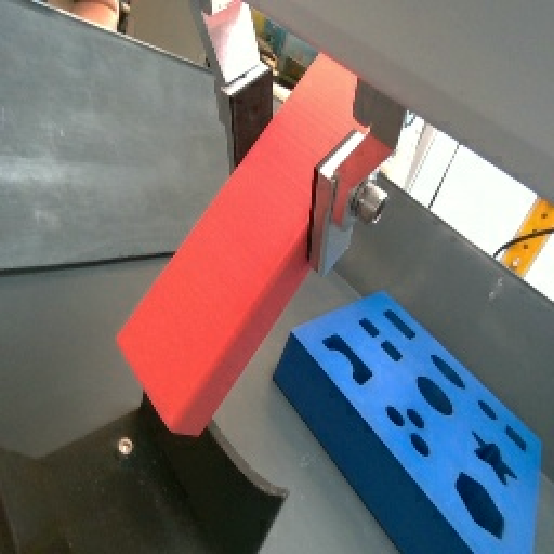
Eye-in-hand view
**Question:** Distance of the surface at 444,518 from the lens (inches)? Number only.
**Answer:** 9.9

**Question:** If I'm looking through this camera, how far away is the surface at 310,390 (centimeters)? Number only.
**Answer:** 32.5

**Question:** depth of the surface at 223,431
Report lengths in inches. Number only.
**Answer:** 11.3

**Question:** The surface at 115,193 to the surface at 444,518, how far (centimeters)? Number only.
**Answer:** 39.1

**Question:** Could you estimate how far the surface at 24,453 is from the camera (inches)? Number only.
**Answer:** 8.4

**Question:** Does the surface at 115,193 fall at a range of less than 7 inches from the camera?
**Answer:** no

